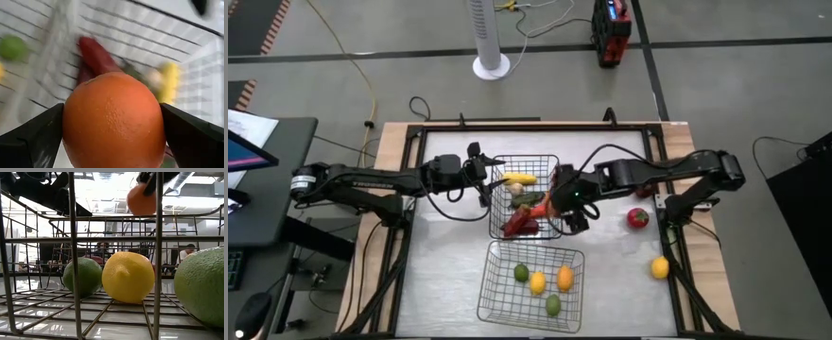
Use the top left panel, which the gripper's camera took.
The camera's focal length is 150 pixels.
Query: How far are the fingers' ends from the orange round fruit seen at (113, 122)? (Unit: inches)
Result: 1.3 in.
